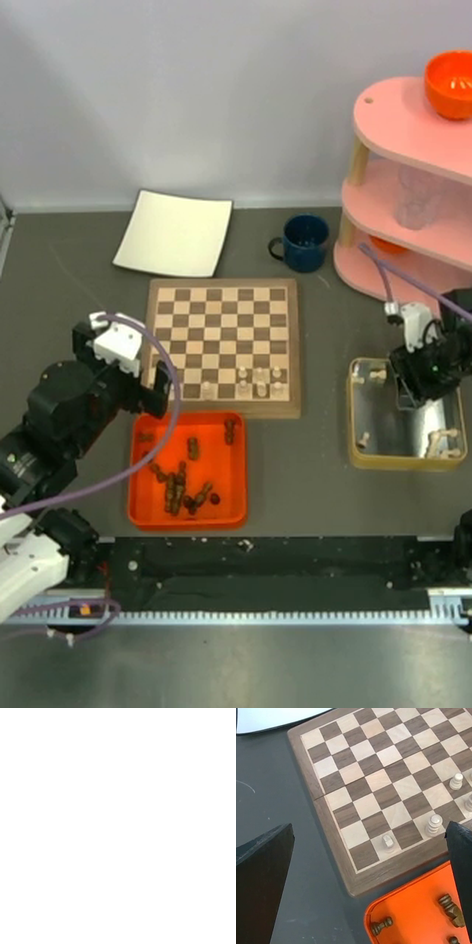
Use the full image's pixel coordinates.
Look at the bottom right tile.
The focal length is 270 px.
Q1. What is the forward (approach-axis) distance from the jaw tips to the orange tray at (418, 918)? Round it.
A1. Approx. 0.01 m.

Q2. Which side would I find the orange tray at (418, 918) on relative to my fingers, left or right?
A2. Easy: right.

